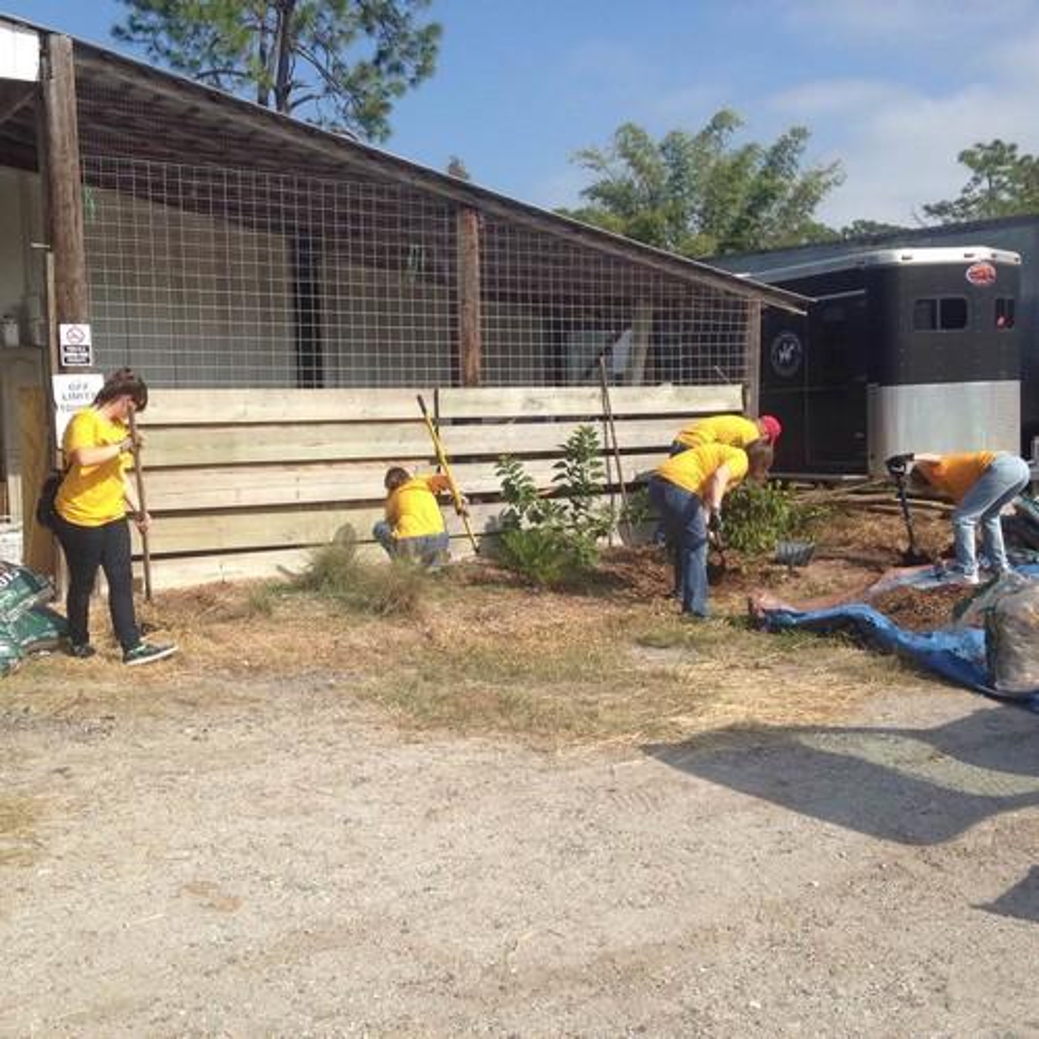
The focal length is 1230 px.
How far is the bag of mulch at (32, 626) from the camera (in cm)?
693.6
